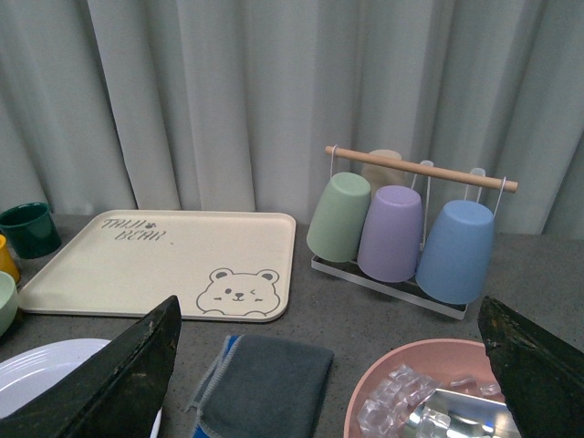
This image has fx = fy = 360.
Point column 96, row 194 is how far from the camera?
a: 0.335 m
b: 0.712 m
b

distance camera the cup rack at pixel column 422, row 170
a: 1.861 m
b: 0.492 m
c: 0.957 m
b

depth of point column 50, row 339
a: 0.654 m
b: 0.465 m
b

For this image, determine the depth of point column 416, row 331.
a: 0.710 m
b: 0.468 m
b

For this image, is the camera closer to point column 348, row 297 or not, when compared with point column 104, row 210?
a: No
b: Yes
b

